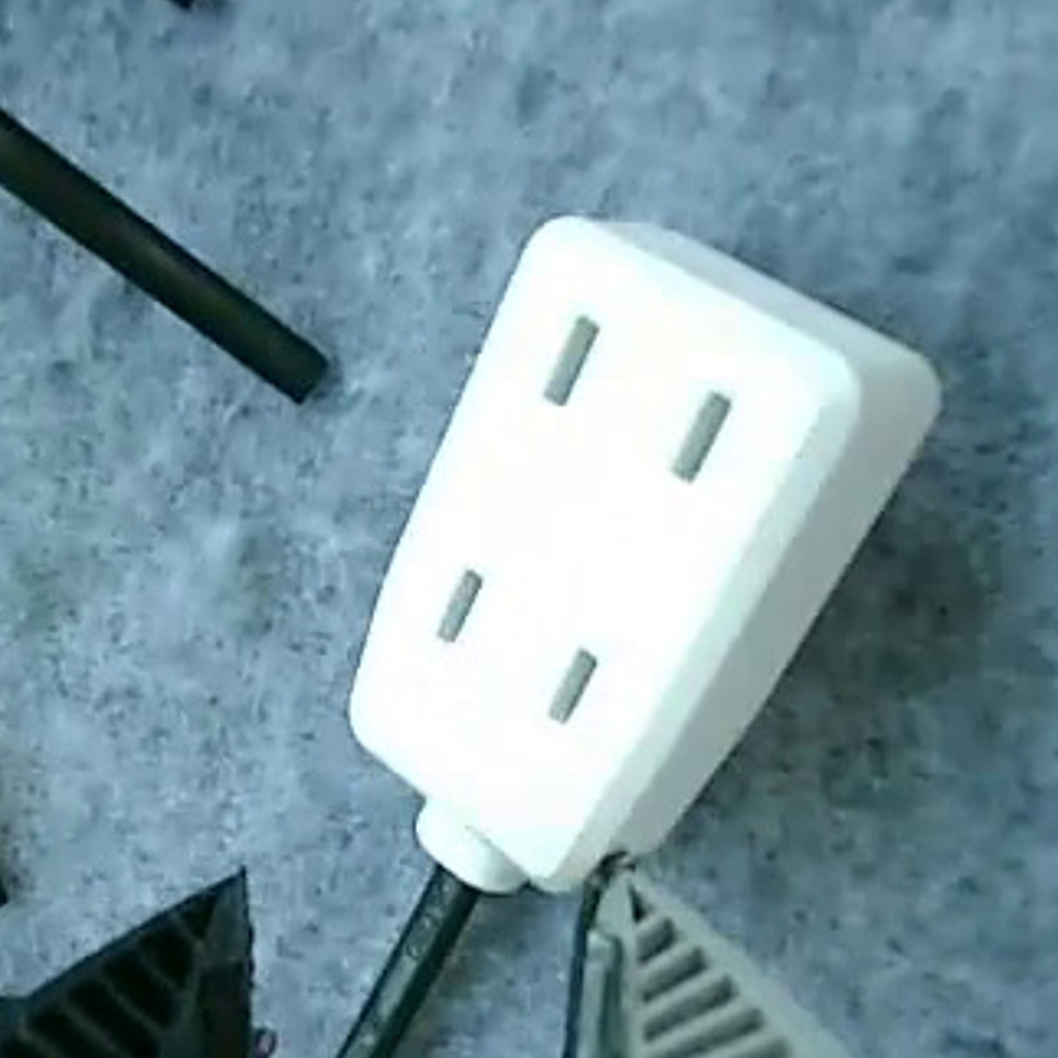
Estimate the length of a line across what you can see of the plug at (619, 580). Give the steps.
Real size ≈ 3.1 cm
Endpoints: (427, 484), (784, 663)
Size in the image = √((784 - 427)² + (663 - 484)²) = 399 px
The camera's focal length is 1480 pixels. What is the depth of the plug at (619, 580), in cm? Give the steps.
Depth = focal length × real size / size in the image = 1480 × 3.1 / 399 = 11.5 cm
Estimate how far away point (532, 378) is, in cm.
11.3
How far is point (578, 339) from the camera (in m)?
0.111
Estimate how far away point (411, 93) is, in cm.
13.1
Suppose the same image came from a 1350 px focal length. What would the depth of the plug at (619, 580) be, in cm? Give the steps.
Depth = focal length × real size / size in the image = 1350 × 3.1 / 399 = 10.5 cm
